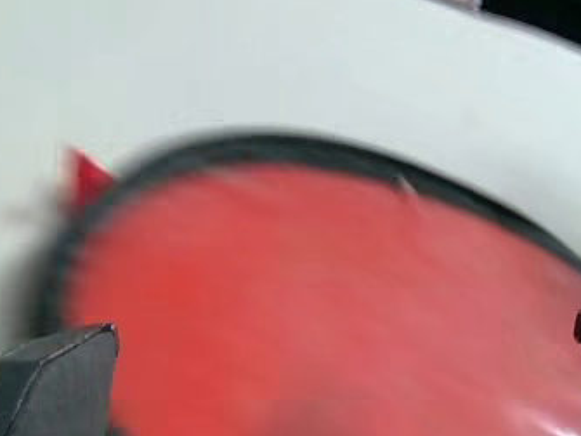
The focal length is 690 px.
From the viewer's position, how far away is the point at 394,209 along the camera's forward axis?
0.830ft

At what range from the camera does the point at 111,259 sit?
189mm

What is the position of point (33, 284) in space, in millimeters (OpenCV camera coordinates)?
(-68, 17, 178)

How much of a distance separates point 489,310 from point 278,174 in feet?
0.285

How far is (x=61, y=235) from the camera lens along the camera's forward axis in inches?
7.42

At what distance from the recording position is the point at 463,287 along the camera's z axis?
23.5 centimetres

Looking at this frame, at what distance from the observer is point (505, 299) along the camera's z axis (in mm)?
235

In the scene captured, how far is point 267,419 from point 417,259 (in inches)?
3.88

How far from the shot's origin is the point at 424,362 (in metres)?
0.197

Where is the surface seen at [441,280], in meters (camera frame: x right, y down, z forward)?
(0.052, 0.022, 0.234)

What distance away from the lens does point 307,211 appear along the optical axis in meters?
0.240

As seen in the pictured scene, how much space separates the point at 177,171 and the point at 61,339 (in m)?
0.142

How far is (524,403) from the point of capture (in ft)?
0.638

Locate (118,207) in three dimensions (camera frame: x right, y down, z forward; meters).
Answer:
(-0.051, -0.003, 0.205)

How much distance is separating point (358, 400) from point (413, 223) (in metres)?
0.092

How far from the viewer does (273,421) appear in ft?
0.529
